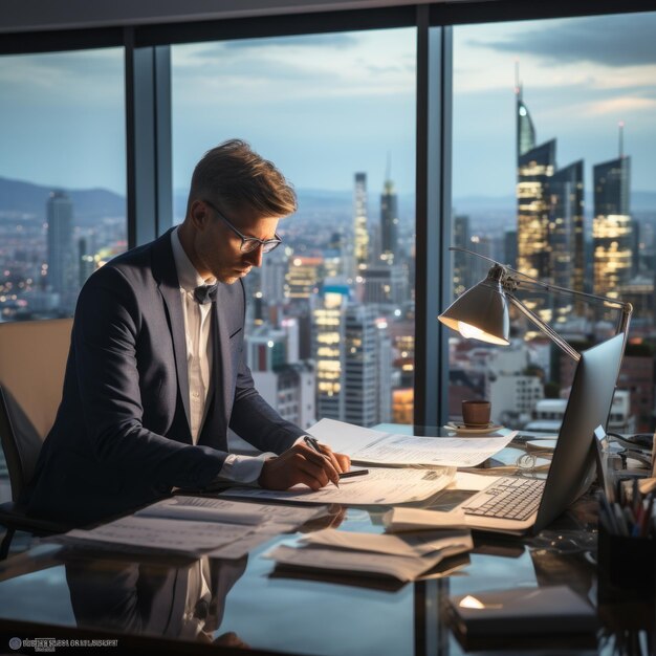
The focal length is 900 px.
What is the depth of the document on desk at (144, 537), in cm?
137.5
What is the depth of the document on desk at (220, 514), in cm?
151.6
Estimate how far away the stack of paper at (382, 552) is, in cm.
129.7
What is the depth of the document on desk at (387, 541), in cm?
134.0
